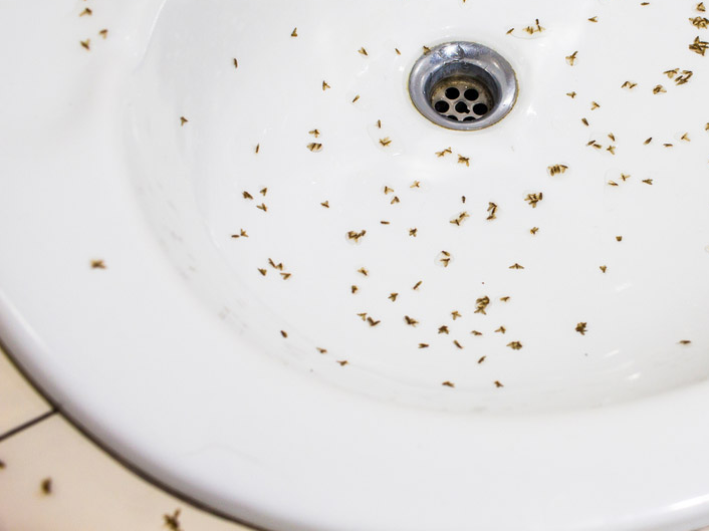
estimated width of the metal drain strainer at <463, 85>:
62 millimetres.
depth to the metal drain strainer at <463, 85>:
666 millimetres.
